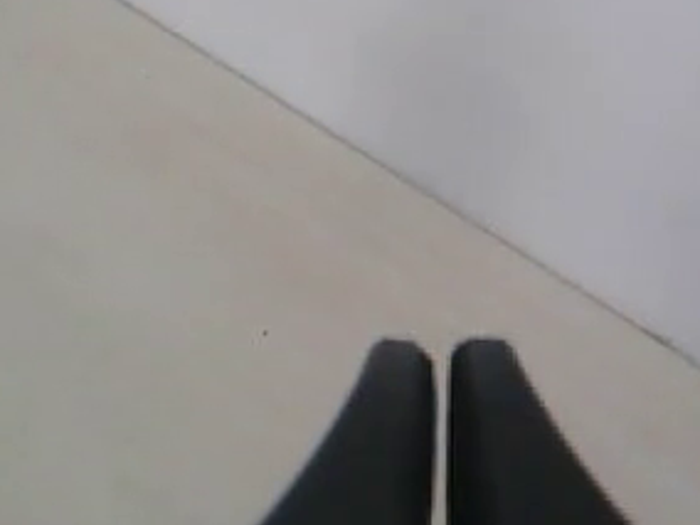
How far is point [545, 506] located from point [297, 459] (mm)? Roughly is fine.
Just about 445 millimetres.
what is the distance from camera to point [388, 102] minus the distance to point [545, 506]
Report lengths in mm. Roughly is fine.
Around 565 millimetres, I think.
Find out if point [225, 89] is farther than 300 millimetres from the camera
Write 1 for yes and 0 for no.
1
By what amount is point [57, 6] deeper than point [610, 363] (mm)? Roughly is fine.
It's 165 millimetres farther away.
